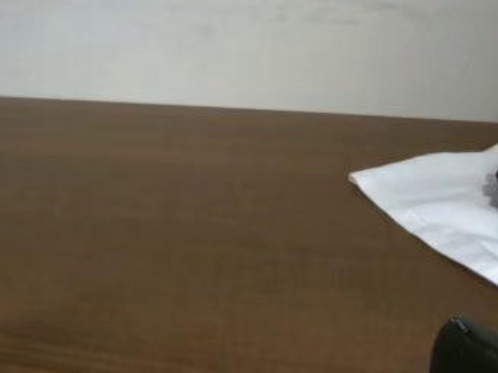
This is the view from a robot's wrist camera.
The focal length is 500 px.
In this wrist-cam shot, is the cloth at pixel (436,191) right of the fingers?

yes

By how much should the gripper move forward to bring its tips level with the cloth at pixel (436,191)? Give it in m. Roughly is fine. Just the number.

0.33

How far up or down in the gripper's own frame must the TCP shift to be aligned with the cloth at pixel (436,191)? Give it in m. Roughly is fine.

down 0.15

